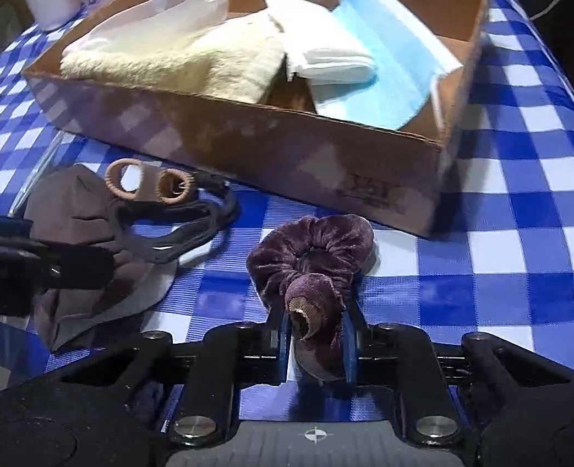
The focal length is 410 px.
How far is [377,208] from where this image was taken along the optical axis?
0.663ft

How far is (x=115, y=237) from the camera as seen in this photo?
0.202 meters

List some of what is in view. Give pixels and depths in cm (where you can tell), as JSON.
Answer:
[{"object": "table", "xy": [525, 170], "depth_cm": 21.5}, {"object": "bunched purple velvet scrunchie", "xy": [311, 263]}, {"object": "cream towel", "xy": [182, 64], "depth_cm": 23.0}, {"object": "cardboard box", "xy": [261, 136], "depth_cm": 19.8}]

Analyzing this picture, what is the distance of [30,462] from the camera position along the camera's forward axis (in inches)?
1.74

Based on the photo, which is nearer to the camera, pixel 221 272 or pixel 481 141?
pixel 221 272

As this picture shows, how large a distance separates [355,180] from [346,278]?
0.185 feet

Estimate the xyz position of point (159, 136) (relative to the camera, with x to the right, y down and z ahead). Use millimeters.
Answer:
(-81, -60, 244)

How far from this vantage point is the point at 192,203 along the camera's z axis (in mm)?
228

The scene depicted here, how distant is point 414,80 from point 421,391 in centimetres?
19.8

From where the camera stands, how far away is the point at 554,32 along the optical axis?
0.717 m

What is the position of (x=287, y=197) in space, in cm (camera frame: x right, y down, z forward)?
(0.0, -2.0, 23.3)

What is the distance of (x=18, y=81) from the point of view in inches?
16.81

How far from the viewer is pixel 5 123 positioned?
14.52 inches

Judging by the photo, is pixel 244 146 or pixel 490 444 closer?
pixel 490 444

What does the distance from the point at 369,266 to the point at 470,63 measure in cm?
12.1

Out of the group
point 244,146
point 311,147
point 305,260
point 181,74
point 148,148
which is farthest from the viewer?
point 148,148

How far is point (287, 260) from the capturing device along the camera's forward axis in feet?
0.525

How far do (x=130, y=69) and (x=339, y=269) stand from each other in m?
0.178
